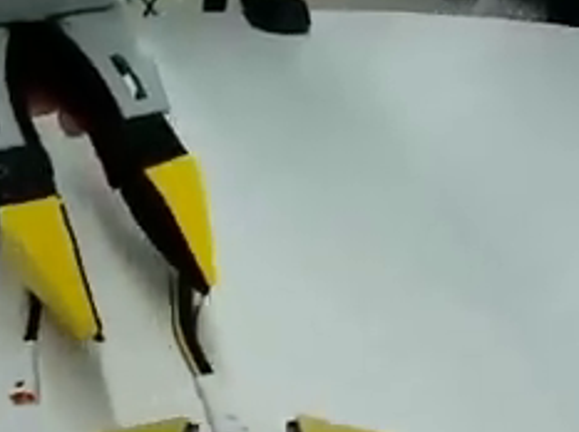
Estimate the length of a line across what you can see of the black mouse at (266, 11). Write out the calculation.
True span ≈ 7.0 cm
Edges: (244, 11), (309, 11)
Span in pixels = 309 - 244 = 65 px
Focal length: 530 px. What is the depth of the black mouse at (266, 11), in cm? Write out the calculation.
Distance = focal length * true span / span in pixels = 530 * 7.0 / 65 = 57.1 cm
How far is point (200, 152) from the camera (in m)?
0.328
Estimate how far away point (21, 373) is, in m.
0.188
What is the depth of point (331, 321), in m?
0.224
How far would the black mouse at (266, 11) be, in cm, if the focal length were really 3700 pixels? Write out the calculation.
Distance = focal length * true span / span in pixels = 3700 * 7.0 / 65 = 398.5 cm
